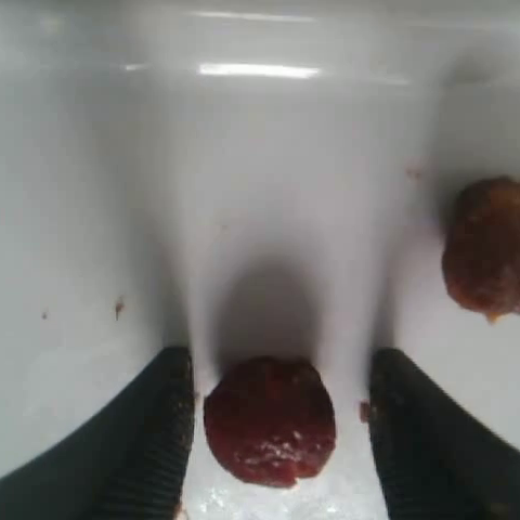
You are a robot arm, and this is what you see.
**Give your best guess for how wide the round dark-red date is. Use inches. Return JSON.**
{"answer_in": 1.0}

